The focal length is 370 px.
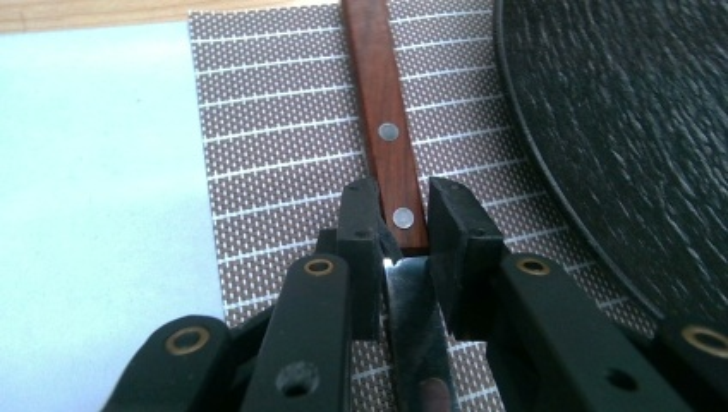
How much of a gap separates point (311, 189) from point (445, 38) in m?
0.080

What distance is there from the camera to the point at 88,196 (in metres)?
0.105

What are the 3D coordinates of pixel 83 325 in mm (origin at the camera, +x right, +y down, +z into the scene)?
(-72, 30, 94)

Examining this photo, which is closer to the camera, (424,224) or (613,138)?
(424,224)

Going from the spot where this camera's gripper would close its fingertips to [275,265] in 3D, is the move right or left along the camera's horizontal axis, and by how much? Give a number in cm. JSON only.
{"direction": "left", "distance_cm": 3.5}

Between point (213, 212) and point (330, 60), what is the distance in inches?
2.59

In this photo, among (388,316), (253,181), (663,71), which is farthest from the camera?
(663,71)

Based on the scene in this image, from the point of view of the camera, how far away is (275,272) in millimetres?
105

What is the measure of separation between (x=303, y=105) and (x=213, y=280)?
6.2 centimetres

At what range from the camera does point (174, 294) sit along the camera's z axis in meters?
0.099

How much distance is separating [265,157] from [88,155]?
0.051m

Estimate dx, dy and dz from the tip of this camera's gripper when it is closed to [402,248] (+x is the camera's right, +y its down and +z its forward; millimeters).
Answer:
(0, 8, -20)

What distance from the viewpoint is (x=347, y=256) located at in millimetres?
76

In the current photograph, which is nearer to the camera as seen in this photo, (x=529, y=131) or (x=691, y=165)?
(x=529, y=131)

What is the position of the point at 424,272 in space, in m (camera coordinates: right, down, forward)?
(0.015, 0.016, 0.091)

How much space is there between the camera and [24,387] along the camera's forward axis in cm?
8.9

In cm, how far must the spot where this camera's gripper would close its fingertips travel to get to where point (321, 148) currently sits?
3.2

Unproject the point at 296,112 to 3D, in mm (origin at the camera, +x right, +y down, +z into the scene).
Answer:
(-22, -31, 122)

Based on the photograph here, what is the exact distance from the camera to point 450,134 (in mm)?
127

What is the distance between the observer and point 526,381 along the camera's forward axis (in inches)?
2.48

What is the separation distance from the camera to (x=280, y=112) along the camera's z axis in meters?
0.122

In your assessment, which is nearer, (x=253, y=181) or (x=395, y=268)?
(x=395, y=268)

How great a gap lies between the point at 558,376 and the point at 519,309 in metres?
0.014

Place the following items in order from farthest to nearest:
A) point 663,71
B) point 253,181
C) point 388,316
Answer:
point 663,71 → point 253,181 → point 388,316

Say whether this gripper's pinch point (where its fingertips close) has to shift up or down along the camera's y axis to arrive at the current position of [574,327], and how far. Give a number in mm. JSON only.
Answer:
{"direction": "down", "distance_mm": 17}

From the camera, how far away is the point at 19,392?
8.8cm

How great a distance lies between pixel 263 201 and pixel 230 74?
0.047 metres
